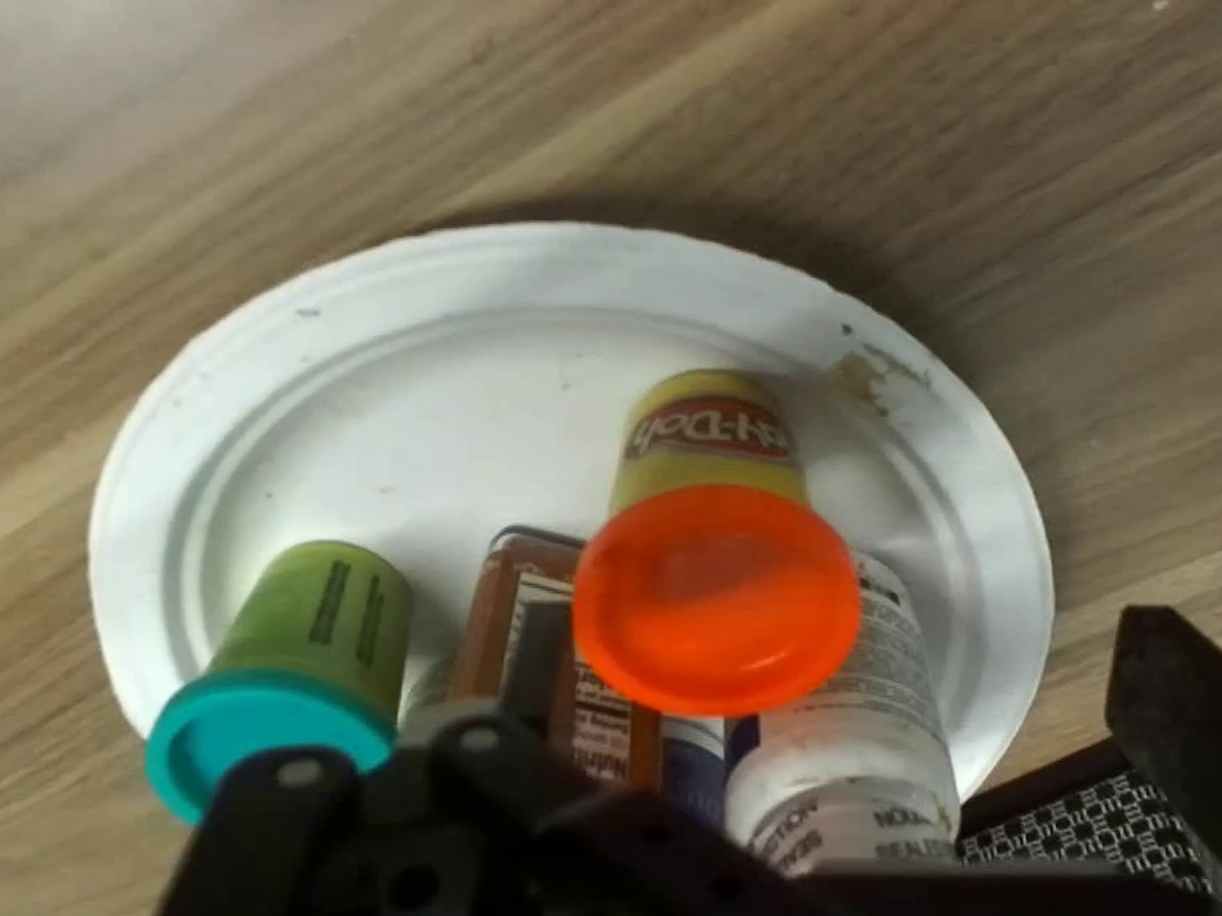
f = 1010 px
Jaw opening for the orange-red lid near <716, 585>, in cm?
Around 5.0 cm
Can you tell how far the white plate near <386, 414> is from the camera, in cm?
Around 21.7 cm
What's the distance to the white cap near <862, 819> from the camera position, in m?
Around 0.177 m
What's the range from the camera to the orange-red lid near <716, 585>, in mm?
Around 175 mm
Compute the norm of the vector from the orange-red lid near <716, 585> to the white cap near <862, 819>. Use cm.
Around 4.9 cm
